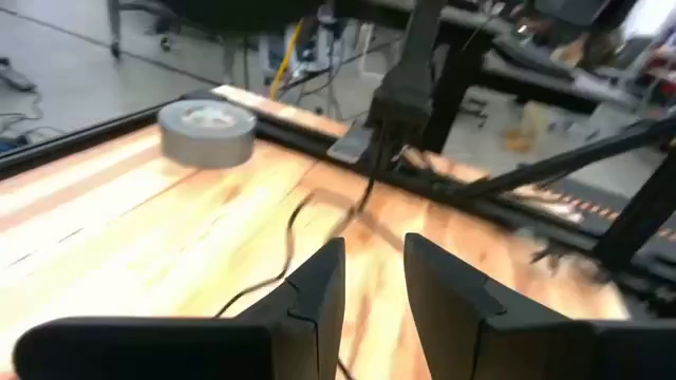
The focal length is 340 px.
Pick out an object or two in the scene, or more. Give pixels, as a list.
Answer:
- cord [289,248]

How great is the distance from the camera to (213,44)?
11.537ft

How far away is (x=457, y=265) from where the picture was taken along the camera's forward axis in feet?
0.27

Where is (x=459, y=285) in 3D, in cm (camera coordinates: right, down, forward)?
(2.5, 1.9, 7.1)

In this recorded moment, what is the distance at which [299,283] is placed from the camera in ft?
0.23

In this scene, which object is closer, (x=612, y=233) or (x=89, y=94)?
(x=612, y=233)

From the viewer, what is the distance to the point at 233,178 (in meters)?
0.47

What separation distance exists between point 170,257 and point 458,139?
279.0cm

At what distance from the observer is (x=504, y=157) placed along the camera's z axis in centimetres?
269.8

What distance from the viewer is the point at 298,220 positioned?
1.415 feet

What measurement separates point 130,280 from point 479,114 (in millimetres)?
3586

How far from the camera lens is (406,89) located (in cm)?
47.5

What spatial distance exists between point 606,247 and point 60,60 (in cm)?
324.9

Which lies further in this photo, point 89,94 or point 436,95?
point 89,94

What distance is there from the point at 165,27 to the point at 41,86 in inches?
64.49

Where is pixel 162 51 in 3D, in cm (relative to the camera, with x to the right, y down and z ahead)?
(-158.7, -126.3, 301.8)

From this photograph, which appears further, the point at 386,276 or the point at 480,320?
the point at 386,276

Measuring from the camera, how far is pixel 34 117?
69.99 inches
